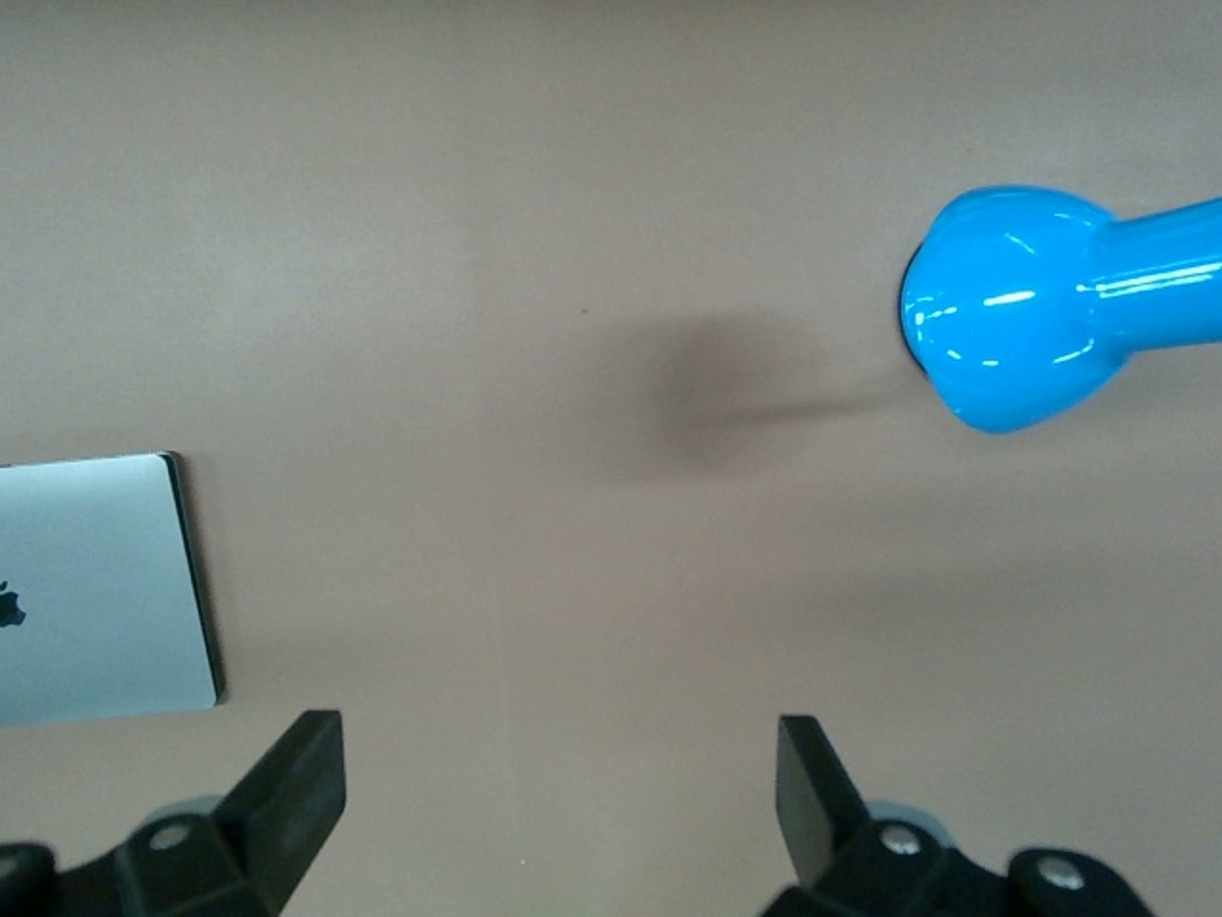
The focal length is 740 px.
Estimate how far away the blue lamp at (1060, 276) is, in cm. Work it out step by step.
Real span: about 9.8 cm
Endpoints: (1060, 191), (1060, 411)
Span in pixels = 411 - 191 = 220 px
Depth = focal length * real span / span in pixels = 740 * 9.8 / 220 = 33.0 cm
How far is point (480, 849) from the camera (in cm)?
62.8
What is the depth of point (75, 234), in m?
0.549
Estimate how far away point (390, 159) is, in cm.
54.2
